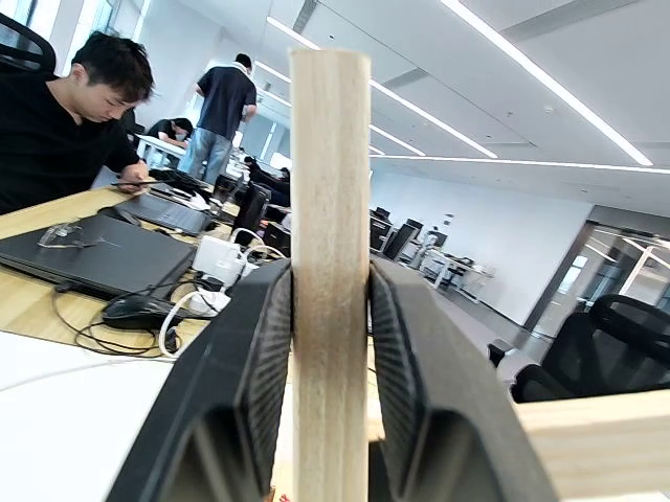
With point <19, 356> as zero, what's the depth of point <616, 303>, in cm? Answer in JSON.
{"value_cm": 86.7}
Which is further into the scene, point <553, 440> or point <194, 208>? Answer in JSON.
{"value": "point <194, 208>"}
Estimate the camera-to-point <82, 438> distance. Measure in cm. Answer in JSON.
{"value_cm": 30.4}
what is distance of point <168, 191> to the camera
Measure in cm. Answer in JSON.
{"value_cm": 145.4}
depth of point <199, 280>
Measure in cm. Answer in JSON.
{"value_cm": 66.4}
